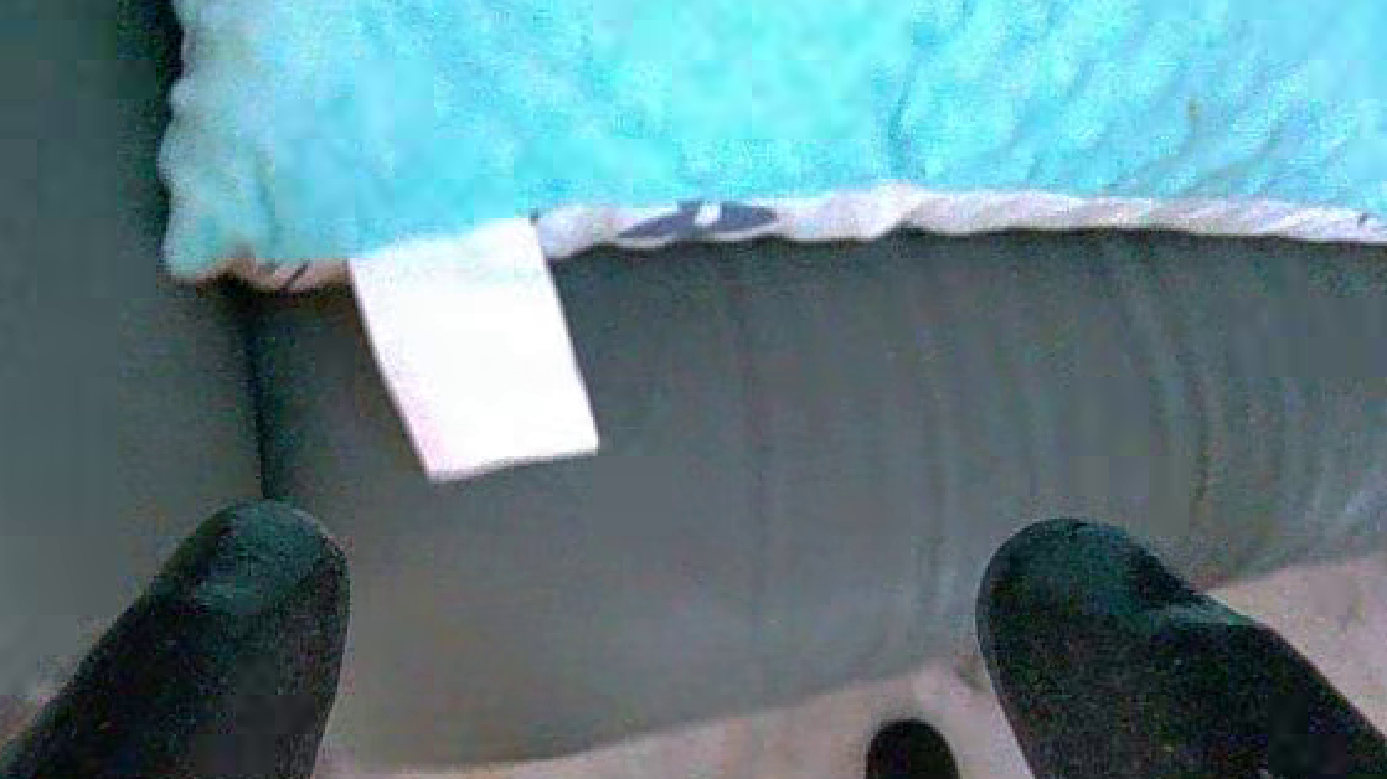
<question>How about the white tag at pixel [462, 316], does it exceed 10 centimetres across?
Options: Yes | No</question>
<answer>No</answer>
